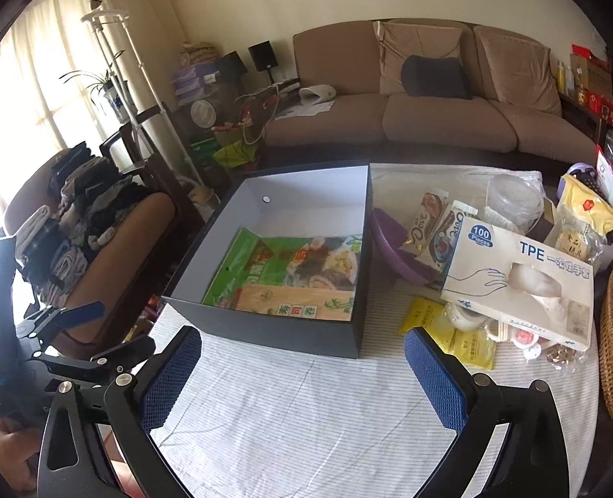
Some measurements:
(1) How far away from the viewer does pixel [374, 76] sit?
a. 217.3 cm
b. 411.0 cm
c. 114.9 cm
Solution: c
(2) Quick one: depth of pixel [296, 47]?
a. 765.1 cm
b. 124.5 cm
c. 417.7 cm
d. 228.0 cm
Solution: b
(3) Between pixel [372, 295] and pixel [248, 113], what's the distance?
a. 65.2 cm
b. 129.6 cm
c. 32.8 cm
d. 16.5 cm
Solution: b
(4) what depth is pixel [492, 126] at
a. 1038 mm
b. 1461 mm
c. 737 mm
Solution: c
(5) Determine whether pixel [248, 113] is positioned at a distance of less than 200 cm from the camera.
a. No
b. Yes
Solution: b
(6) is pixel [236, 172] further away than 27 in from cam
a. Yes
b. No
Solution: a
